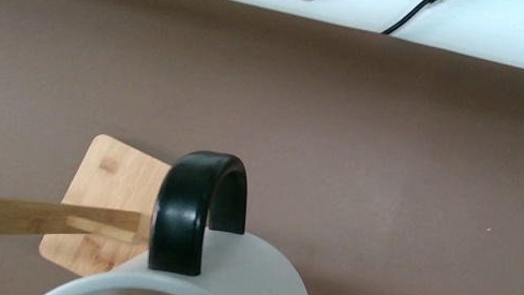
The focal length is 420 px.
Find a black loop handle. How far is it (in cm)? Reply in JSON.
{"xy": [206, 185], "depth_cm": 12.5}
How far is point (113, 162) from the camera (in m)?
0.48
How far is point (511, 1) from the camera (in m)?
0.49
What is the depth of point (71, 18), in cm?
50.5
